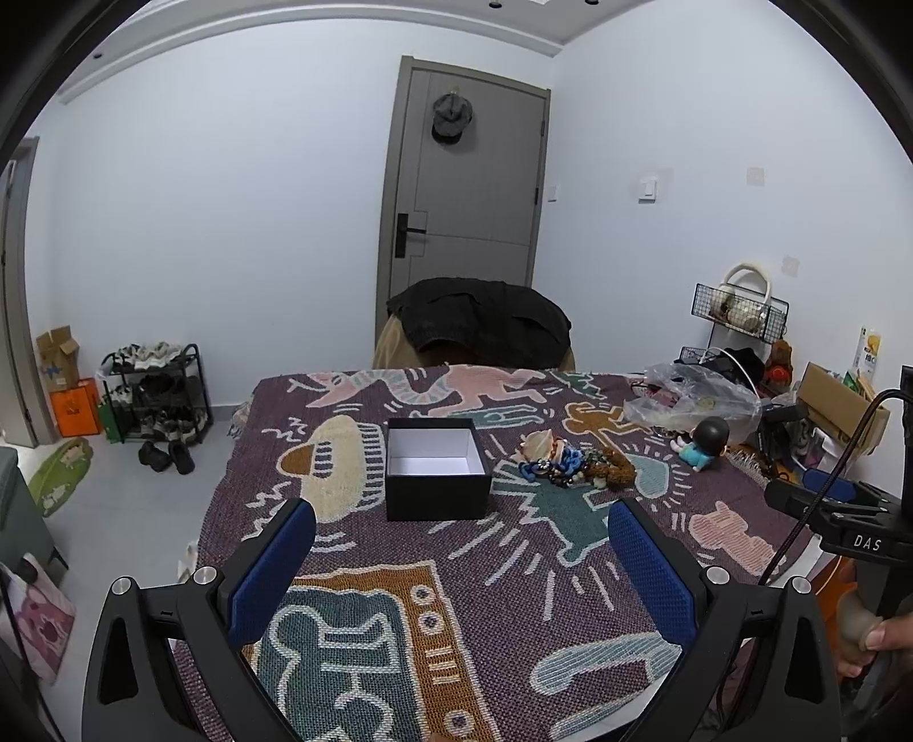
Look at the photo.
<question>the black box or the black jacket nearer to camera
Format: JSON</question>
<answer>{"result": "black box"}</answer>
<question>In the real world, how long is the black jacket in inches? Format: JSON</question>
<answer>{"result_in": 19.3}</answer>
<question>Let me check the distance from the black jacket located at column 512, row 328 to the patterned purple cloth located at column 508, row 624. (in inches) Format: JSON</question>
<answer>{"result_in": 29.5}</answer>
